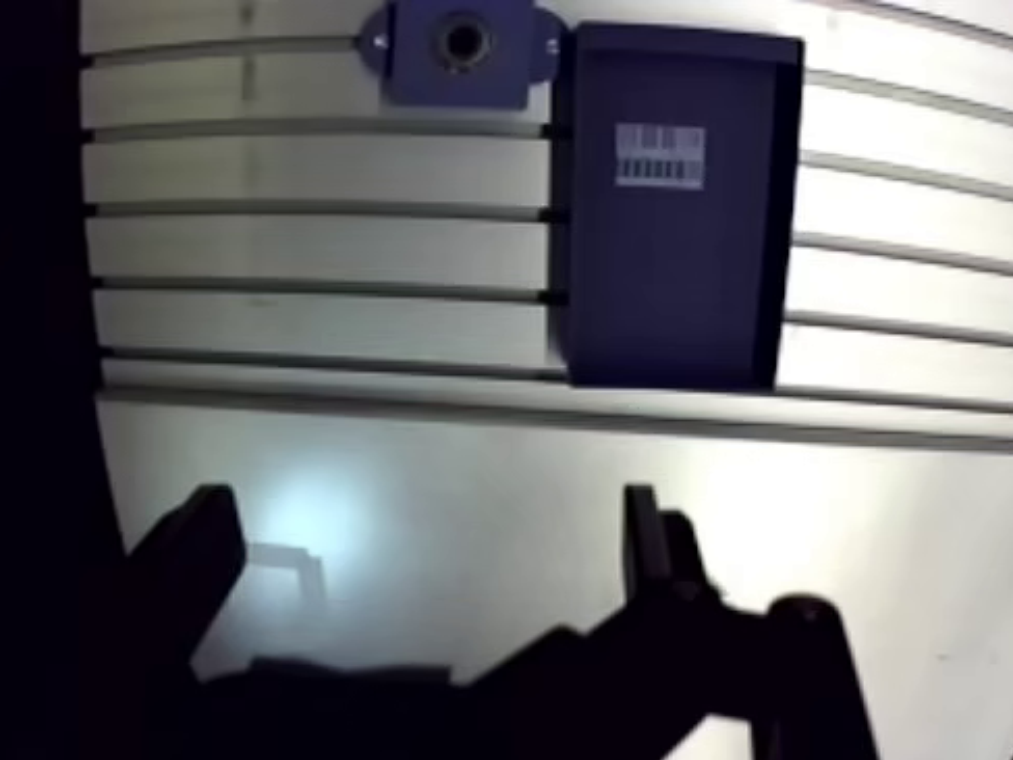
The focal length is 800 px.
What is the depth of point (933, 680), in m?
0.597
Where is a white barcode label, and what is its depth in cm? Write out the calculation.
Position in the image: (656, 148)
Opposite edges: (618, 154), (705, 159)
Size in the image = √((705 - 618)² + (159 - 154)²) = 87 px
Actual size ≈ 5.0 cm
Distance from the camera = focal length × actual size / size in the image = 800 × 5.0 / 87 = 46.0 cm
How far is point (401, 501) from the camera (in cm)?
51.8
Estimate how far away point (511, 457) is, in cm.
50.8
